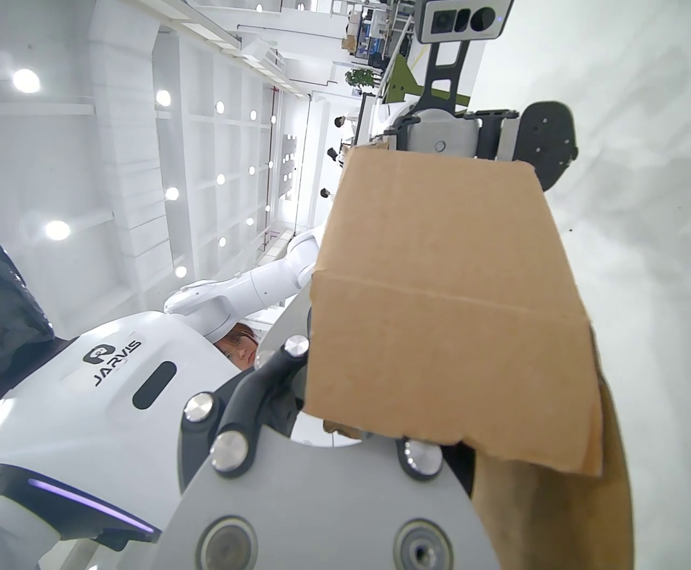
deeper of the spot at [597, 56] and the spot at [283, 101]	spot at [283, 101]
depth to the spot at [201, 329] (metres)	0.52
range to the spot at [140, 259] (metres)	3.97
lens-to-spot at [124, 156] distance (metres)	3.46
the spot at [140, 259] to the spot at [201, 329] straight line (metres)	4.53
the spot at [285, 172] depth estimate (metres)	6.59
